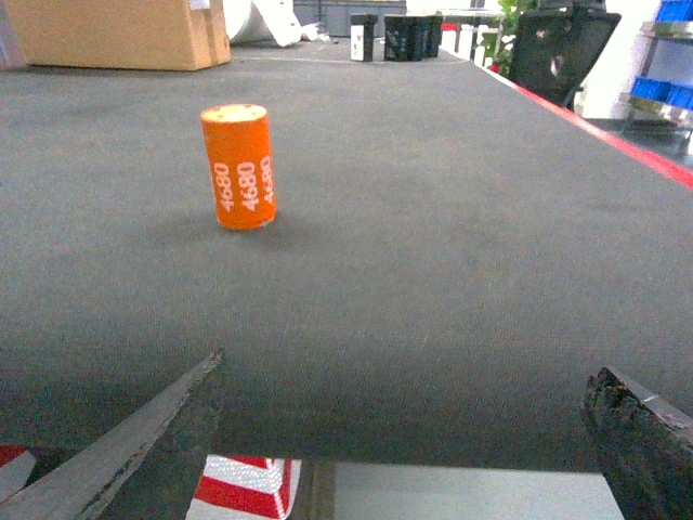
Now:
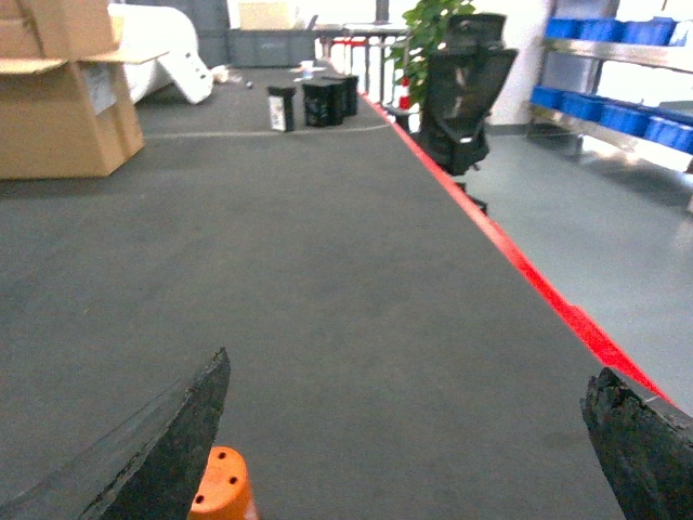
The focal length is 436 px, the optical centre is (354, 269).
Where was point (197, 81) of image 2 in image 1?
[287, 27]
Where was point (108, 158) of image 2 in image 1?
[197, 52]
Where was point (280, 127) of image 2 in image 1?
[359, 57]
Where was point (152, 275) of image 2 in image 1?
hidden
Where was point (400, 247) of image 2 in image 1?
[460, 115]
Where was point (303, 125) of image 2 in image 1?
[382, 59]
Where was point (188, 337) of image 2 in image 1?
hidden
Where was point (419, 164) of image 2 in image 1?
[494, 80]
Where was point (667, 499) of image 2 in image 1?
on the gripper
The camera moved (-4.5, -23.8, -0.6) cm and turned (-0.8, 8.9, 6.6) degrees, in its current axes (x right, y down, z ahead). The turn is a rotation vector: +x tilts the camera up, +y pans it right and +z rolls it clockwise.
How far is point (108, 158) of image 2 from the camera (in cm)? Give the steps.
Same point in image 1: (197, 52)
Lens distortion: small
Corrected for the turn = (197, 52) rotated by (0.8, -8.9, -6.6) degrees = (87, 52)
Shift in y = 52 - 158 = -106 px
Pixels from centre = 52 - 269 = -217 px
Depth = (focal length * move down - pixels from centre * move ahead) / shift = (436 * (-23.8) - (-217) * (-0.6)) / (-106) = (-10376.8 - 130.2) / (-106) = -10507 / (-106) = 99.1 cm
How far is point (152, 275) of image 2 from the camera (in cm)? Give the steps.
Same point in image 1: hidden, so can't triangulate
Depth ~ 64.5 cm
